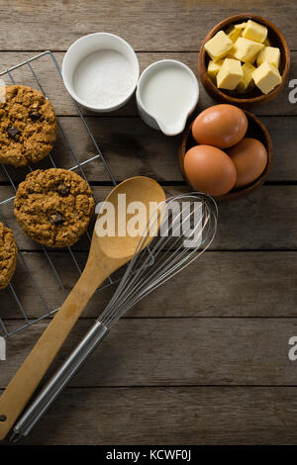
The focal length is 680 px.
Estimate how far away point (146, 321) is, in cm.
73.0
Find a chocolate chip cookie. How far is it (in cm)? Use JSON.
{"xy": [53, 207], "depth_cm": 68.1}
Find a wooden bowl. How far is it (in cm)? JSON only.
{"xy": [255, 91], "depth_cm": 70.2}
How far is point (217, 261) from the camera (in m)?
0.73
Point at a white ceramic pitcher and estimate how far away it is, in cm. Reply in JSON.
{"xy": [166, 95], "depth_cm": 69.9}
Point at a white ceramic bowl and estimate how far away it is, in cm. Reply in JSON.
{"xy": [87, 50], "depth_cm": 70.3}
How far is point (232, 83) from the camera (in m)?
0.68
